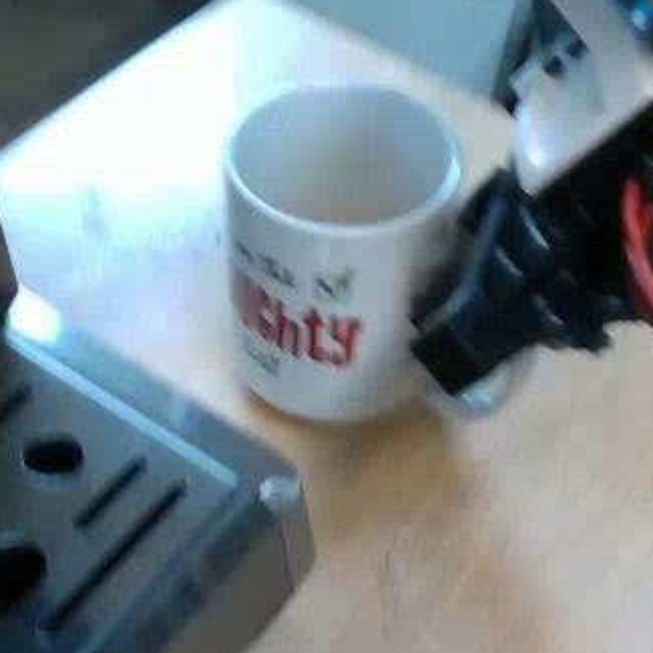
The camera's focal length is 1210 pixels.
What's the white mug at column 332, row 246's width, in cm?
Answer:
7.4 centimeters
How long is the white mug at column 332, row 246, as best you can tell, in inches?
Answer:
4.8 inches
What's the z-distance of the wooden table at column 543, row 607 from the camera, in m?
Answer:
0.437 meters
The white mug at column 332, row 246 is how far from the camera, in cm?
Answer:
38.4 centimeters
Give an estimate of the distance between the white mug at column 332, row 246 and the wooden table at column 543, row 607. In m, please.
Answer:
0.153 meters
